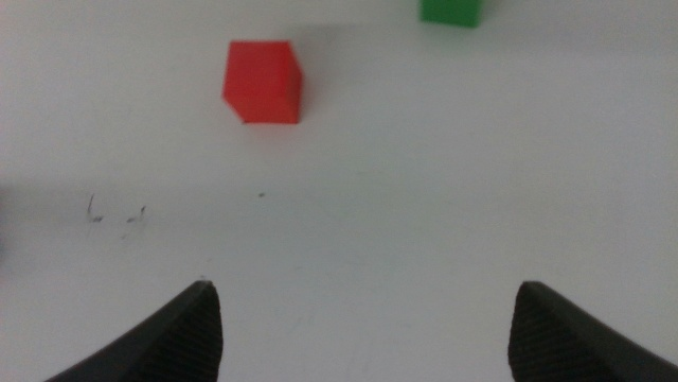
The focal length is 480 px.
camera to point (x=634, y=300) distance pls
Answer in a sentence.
Looking through the camera, point (x=634, y=300) is about 0.353 metres away.
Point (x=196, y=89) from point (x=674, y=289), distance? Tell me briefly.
Straight-line distance, point (x=196, y=89) to point (x=674, y=289): 0.421 metres.
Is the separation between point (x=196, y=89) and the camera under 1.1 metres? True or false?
true
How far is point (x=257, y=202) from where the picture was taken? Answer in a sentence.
The camera is separated from point (x=257, y=202) by 0.407 metres.
